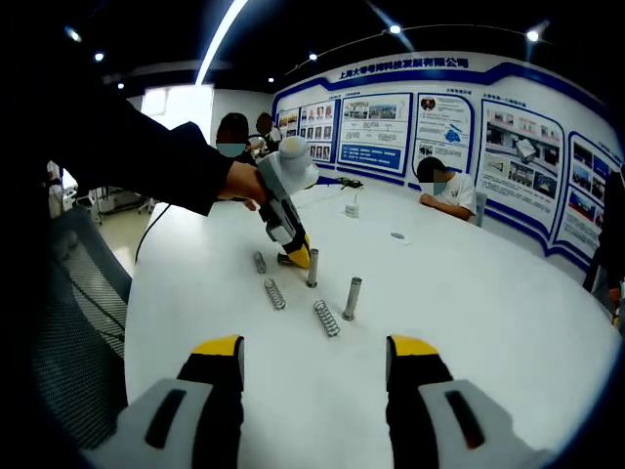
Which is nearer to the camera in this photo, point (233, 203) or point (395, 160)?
point (233, 203)

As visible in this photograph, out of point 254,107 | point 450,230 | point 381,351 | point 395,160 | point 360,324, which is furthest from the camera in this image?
point 254,107

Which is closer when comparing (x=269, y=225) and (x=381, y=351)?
(x=381, y=351)

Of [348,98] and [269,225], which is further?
[348,98]

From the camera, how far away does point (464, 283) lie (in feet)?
1.045

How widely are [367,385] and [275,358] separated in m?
0.094

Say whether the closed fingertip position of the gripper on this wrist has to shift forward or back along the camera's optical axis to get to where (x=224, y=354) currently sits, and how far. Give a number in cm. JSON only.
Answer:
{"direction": "back", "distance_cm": 4.6}

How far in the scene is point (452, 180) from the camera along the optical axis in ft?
3.672

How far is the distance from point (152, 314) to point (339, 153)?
3094 mm

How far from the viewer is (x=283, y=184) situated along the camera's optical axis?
252 millimetres

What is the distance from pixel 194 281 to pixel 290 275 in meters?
0.153

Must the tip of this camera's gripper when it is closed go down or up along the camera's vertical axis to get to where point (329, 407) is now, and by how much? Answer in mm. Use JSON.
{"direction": "down", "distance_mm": 80}

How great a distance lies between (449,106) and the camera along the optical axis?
1.433 metres

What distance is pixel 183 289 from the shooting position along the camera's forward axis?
0.251 m

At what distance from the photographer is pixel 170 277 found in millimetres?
268

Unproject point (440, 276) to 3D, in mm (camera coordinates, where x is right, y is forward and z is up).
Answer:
(244, 343, -67)

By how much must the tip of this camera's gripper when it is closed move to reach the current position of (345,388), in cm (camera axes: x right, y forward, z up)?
(2.3, 2.7, -7.2)

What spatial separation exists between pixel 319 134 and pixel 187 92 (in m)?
3.103

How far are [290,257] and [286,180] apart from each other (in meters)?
0.120

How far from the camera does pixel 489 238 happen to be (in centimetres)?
60.7

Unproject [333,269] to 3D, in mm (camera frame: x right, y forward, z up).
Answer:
(30, 346, -46)

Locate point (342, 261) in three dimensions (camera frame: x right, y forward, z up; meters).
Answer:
(0.049, 0.373, -0.036)

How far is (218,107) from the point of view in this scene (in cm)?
345.3

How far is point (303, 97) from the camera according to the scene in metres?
3.233

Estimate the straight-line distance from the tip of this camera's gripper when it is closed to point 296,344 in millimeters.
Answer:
91

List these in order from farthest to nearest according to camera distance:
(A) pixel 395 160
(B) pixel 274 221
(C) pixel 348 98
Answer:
(C) pixel 348 98 > (A) pixel 395 160 > (B) pixel 274 221

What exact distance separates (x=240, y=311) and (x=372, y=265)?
0.243 metres
